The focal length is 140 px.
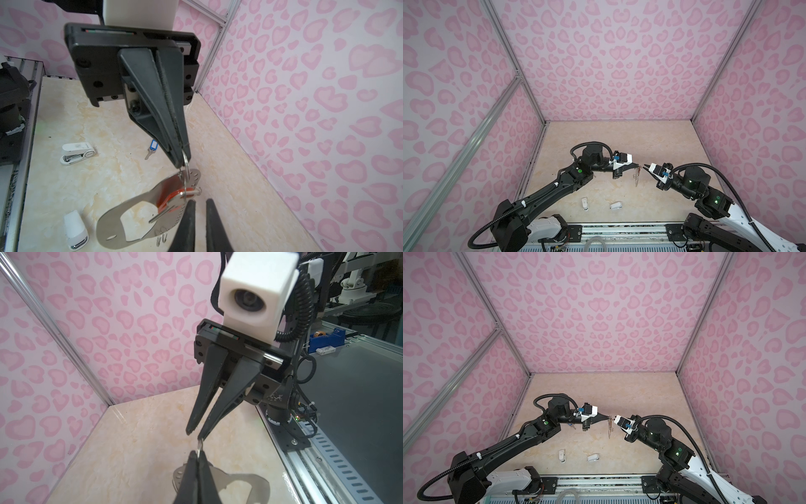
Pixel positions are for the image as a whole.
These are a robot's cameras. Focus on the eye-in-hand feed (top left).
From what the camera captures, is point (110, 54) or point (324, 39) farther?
point (324, 39)

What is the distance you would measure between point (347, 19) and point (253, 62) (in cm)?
31.9

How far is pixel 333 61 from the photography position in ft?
1.57

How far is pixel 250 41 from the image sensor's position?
69.6cm

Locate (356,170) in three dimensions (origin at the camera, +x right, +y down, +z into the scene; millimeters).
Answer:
(495, 131, 448)

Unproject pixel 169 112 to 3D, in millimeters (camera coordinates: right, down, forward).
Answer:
(-21, -9, 97)

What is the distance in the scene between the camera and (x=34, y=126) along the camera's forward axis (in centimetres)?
36.5

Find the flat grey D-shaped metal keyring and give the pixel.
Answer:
(107, 225)

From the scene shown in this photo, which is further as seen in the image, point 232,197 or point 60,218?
point 232,197

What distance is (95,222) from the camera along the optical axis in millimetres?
291

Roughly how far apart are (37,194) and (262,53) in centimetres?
84.5

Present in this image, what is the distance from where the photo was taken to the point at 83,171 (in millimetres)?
344

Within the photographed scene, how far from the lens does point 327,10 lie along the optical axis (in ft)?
1.59

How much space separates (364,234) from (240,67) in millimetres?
742

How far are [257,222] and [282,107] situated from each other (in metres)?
0.43

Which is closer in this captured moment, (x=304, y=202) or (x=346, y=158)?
(x=346, y=158)

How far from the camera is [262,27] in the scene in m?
0.65

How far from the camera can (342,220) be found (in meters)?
0.47
